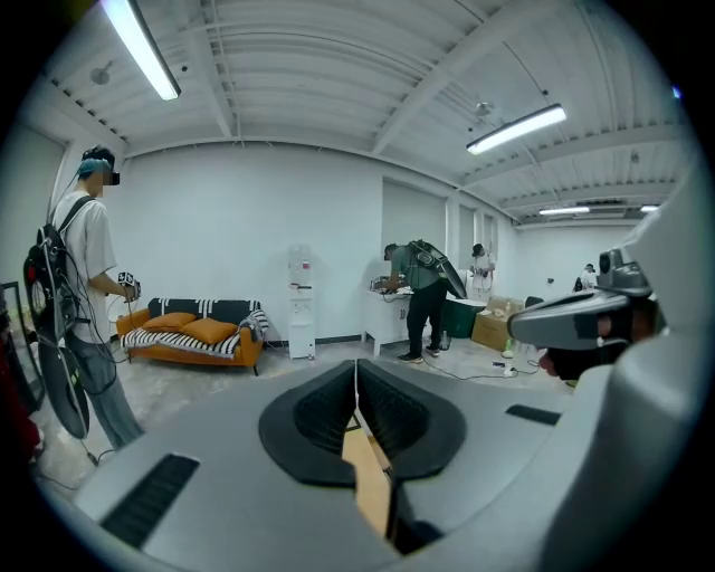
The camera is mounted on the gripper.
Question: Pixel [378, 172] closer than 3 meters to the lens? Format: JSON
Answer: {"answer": true}

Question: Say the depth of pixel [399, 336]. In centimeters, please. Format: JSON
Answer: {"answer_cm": 200.8}

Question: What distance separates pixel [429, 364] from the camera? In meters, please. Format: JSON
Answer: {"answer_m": 1.704}

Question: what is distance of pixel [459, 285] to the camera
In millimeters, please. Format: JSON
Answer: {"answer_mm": 1390}

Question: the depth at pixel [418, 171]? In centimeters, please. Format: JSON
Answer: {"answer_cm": 225.1}

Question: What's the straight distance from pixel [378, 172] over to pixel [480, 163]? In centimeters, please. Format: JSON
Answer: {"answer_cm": 171.2}

